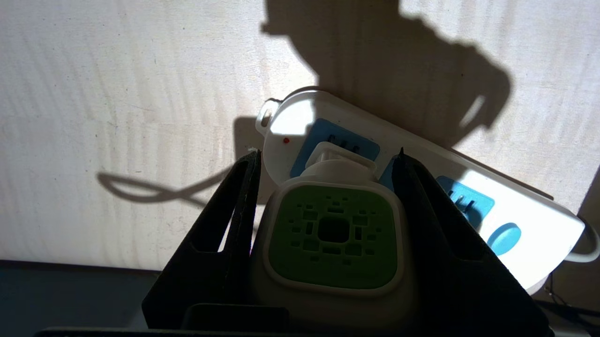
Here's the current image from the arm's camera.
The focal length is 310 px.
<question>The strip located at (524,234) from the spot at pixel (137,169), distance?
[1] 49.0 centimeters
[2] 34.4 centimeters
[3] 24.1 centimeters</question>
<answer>[3] 24.1 centimeters</answer>
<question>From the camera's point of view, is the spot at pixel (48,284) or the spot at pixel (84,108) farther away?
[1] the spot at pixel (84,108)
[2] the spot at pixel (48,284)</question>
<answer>[2] the spot at pixel (48,284)</answer>
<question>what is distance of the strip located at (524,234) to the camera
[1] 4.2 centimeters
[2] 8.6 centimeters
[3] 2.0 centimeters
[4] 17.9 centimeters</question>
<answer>[4] 17.9 centimeters</answer>
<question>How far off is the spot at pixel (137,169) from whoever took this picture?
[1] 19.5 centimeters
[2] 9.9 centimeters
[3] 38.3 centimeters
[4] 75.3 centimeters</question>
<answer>[1] 19.5 centimeters</answer>
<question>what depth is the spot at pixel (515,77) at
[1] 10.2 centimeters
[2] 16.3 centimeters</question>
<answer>[2] 16.3 centimeters</answer>
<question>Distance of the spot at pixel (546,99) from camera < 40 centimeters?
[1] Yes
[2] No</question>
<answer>[1] Yes</answer>
